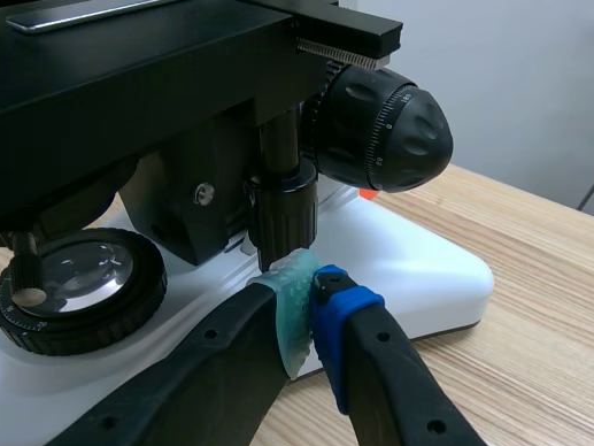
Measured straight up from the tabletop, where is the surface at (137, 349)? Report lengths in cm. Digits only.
7

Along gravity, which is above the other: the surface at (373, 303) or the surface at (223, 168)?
surface at (373, 303)

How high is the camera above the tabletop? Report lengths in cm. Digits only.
22

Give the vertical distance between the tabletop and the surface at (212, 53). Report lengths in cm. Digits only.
18

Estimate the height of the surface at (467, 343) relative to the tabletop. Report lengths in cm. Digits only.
0

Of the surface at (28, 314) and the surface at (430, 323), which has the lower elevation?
surface at (430, 323)

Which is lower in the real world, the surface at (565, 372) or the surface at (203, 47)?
surface at (565, 372)

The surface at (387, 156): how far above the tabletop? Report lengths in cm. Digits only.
12

